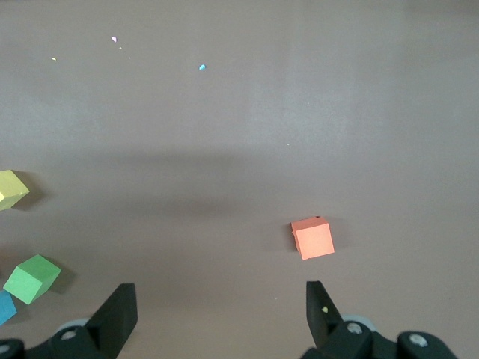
Suppose the image were accidentally flipped horizontally. Would the orange block @ 311,232 then show up to the right or left of the green block @ 34,276?
left
Would a gripper moving from the green block @ 34,276 to the orange block @ 311,232 need to go leftward in the frame?
no
